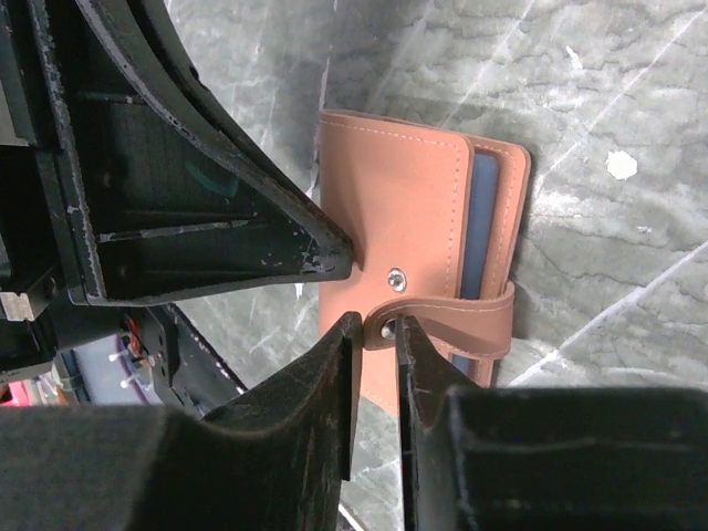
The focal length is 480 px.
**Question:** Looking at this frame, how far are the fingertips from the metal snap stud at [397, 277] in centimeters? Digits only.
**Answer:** 2.1

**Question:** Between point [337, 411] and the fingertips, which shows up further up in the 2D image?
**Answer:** the fingertips

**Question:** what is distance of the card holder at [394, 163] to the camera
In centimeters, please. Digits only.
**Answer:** 15.1

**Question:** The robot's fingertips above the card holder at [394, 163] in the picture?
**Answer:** no

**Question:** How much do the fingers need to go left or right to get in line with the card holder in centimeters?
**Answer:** 0.4 right

